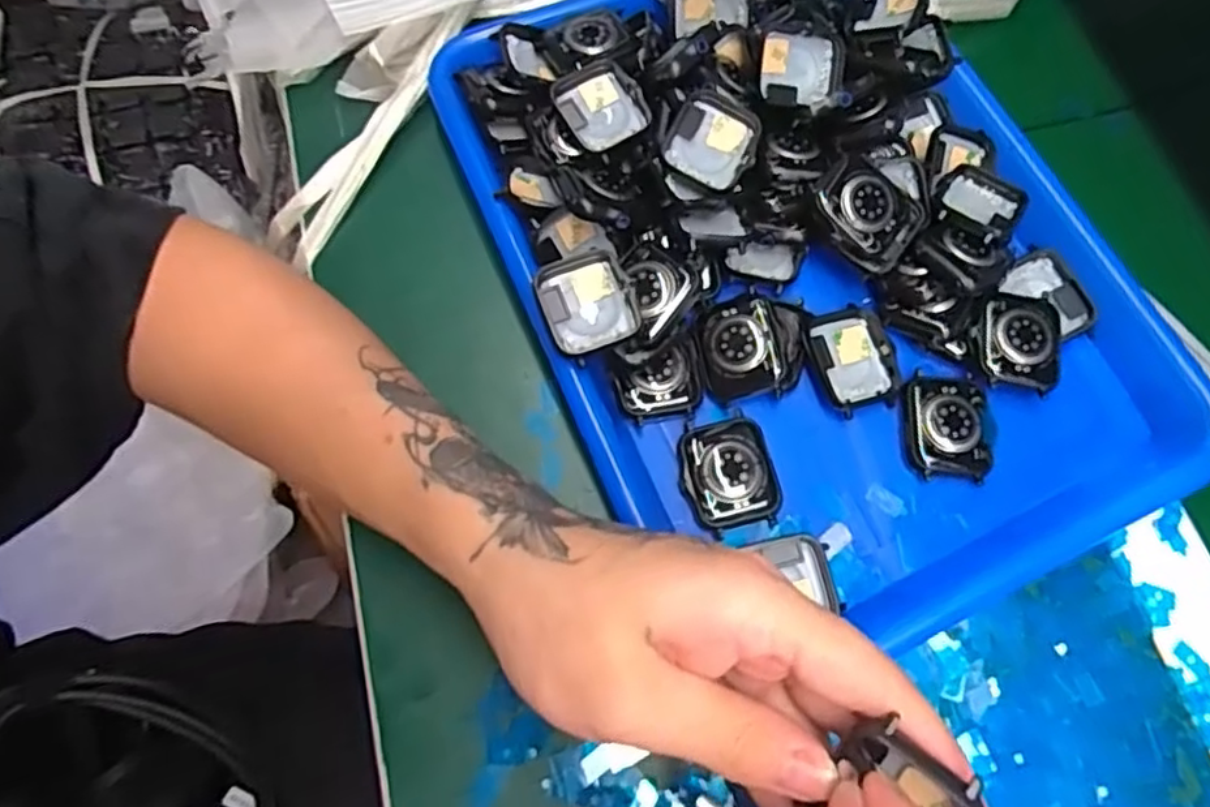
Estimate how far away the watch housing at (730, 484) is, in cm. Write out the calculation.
Edge pixels: (714, 422), (742, 528)
Actual span: about 4.5 cm
Span in the image = sqrt((742 - 714)^2 + (528 - 422)^2) = 110 px
Focal length: about 780 px
Distance from the camera = focal length * actual span / span in the image = 780 * 4.5 / 110 = 31.9 cm
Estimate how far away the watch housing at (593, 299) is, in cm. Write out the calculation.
Edge pixels: (571, 258), (602, 350)
Actual span: about 4.1 cm
Span in the image = sqrt((602 - 571)^2 + (350 - 258)^2) = 97 px
Distance from the camera = focal length * actual span / span in the image = 780 * 4.1 / 97 = 33.0 cm
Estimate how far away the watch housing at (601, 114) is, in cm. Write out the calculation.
Edge pixels: (574, 73), (615, 149)
Actual span: about 4.1 cm
Span in the image = sqrt((615 - 574)^2 + (149 - 73)^2) = 86 px
Distance from the camera = focal length * actual span / span in the image = 780 * 4.1 / 86 = 37.2 cm
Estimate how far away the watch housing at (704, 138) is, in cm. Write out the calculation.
Edge pixels: (670, 122), (753, 164)
Actual span: about 4.2 cm
Span in the image = sqrt((753 - 670)^2 + (164 - 122)^2) = 93 px
Distance from the camera = focal length * actual span / span in the image = 780 * 4.2 / 93 = 35.2 cm
